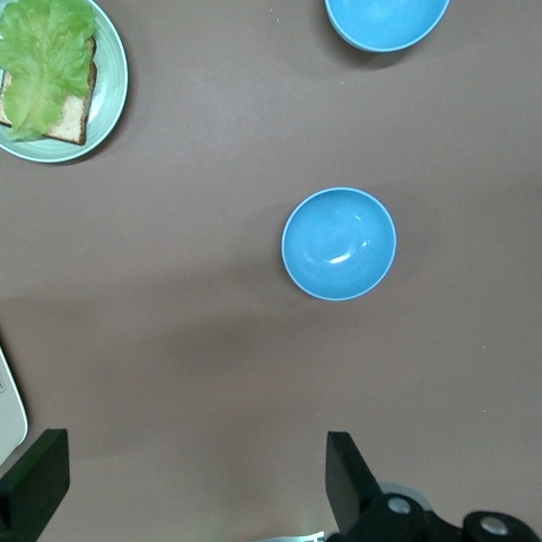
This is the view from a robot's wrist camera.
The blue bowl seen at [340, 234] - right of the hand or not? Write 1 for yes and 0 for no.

1

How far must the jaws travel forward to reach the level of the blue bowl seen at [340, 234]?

Approximately 392 mm

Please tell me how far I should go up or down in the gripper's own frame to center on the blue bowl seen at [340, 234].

Up 80 mm

